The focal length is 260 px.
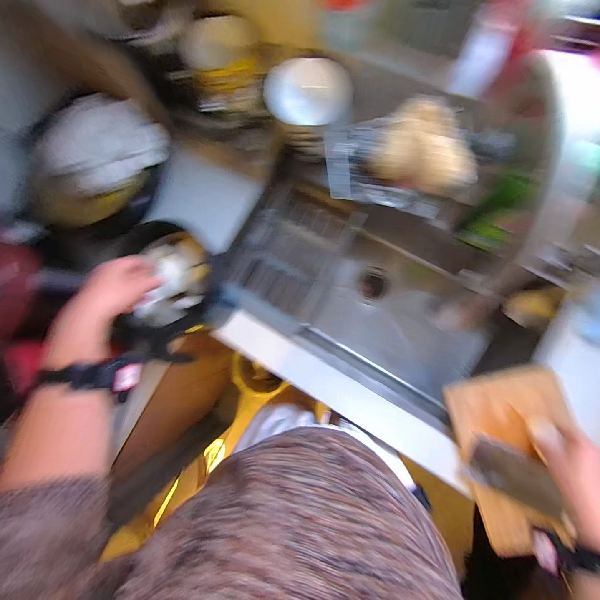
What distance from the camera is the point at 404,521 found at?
0.24 meters

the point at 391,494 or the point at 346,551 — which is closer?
the point at 346,551

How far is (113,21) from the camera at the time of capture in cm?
45.7

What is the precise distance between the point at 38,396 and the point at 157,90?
25.76 inches

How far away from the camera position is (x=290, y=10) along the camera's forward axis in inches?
19.32

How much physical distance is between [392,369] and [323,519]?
1.833 feet

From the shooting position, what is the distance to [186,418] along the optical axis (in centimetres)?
103.1

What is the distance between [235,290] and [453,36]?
23.16 inches

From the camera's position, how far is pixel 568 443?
0.43 meters

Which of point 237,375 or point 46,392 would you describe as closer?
point 46,392

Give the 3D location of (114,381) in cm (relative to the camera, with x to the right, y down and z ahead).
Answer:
(-24.4, 10.8, 33.7)

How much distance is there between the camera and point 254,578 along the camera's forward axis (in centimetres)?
17.0

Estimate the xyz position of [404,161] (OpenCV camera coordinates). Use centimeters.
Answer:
(13.5, -17.9, 33.1)

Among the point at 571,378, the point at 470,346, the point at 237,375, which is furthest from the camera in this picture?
the point at 237,375

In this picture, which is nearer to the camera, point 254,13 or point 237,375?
point 254,13

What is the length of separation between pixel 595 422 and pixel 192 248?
92.6 centimetres

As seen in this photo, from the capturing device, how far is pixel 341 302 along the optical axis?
28.83 inches

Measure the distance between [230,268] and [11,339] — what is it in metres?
0.52

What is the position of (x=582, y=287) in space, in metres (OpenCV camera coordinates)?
(0.534, -0.023, 0.485)

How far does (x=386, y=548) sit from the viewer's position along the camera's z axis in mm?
202

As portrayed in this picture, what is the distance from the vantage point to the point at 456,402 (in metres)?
0.51

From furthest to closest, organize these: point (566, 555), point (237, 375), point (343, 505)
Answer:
point (237, 375), point (566, 555), point (343, 505)

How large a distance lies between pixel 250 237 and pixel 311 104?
11.88 inches
